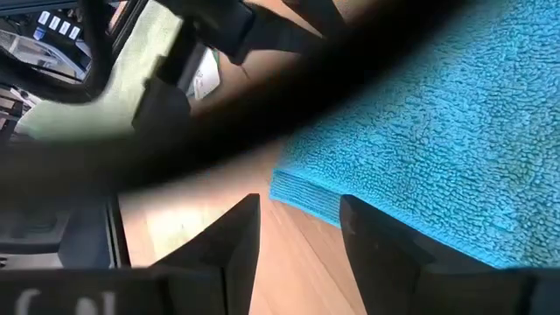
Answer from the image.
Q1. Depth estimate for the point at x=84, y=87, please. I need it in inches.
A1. About 19.6 inches.

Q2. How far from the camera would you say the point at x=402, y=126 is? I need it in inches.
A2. About 6.3 inches.

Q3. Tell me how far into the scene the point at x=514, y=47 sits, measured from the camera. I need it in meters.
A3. About 0.136 meters.

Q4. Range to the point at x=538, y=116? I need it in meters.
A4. About 0.124 meters.

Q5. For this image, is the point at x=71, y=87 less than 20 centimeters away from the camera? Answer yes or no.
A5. No.

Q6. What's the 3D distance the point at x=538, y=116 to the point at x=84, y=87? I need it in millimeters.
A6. About 601 millimeters.

